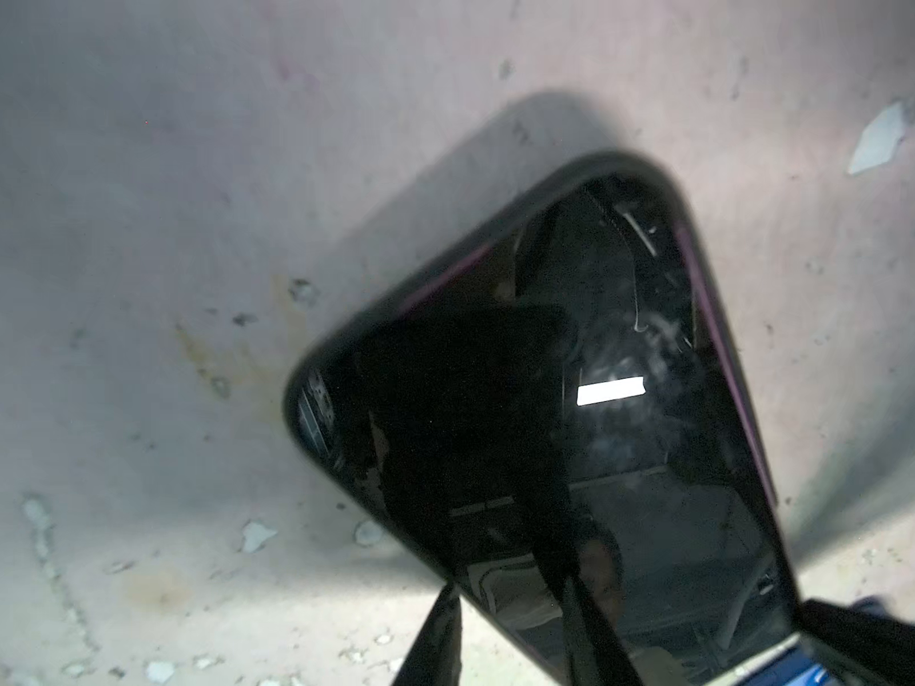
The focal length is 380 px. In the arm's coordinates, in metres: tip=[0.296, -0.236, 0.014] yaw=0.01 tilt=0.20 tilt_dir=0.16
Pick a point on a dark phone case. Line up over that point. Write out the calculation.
Dark phone case: at (309, 381)
Going straight down, the gripper lands at: (502, 573)
Offset right in the picture ≈ -0.035 m
Offset up in the picture ≈ 0.055 m
Picture right, in the arm's axes = (cos(yaw), sin(yaw)) = (cos(0.01), sin(0.01)) = (1.000, 0.010)
Picture up, in the arm's axes = (-sin(yaw), cos(yaw)) = (-0.010, 1.000)
Move = offset right × picture right + offset up × picture up = -0.035 × (1.000, 0.010) + 0.055 × (-0.010, 1.000) = (-0.036, 0.055) m
Goal = tip + move = (0.296, -0.236) + (-0.036, 0.055) = (0.260, -0.181) m
Length of the move = √((-0.036)² + 0.055²) = 0.066 m
Lined up before the move (within 0.02 m)? 0.066 ≥ 0.02, so no
